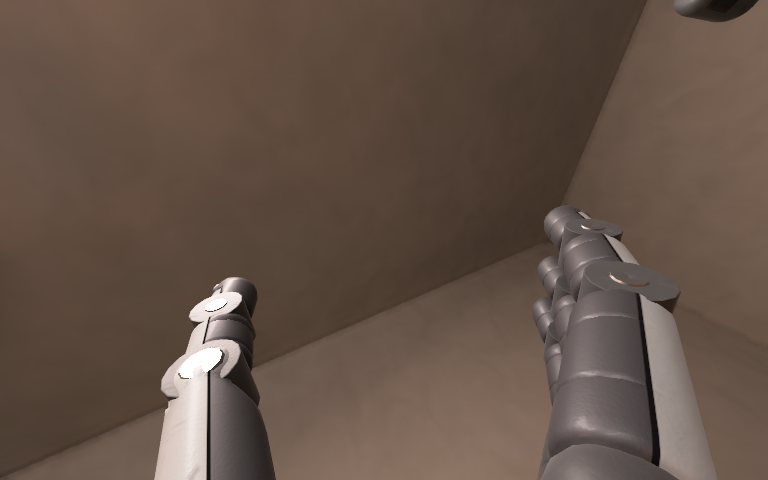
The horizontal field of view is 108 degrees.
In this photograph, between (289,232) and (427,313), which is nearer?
(289,232)

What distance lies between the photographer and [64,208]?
1333mm

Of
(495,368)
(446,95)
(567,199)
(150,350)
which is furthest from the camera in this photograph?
(567,199)

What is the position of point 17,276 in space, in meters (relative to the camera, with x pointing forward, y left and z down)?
(1.353, 1.759, 0.175)

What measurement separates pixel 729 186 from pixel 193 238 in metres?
5.007

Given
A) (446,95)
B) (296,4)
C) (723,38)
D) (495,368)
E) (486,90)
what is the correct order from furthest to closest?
(723,38)
(495,368)
(486,90)
(446,95)
(296,4)

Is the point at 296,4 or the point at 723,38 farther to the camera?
the point at 723,38

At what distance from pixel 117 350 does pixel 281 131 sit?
1.710 m

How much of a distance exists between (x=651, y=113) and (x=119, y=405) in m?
5.824

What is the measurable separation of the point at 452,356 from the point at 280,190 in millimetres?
2137

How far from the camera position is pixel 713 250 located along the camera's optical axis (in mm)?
3189

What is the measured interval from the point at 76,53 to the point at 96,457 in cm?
238.7

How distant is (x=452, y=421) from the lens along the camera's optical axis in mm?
2190

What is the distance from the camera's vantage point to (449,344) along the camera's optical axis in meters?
2.814

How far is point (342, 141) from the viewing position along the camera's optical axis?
1944mm

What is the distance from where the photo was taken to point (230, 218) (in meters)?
1.772

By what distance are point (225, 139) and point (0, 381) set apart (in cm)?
176.3

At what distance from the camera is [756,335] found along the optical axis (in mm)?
3072

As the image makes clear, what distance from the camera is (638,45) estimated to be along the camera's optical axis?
3300 millimetres

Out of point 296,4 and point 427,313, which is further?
point 427,313

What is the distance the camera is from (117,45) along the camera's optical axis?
1.191m

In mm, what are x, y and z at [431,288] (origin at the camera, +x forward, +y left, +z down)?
(3475, -585, 598)

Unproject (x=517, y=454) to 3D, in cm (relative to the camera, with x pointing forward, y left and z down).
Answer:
(202.6, -95.9, 154.2)
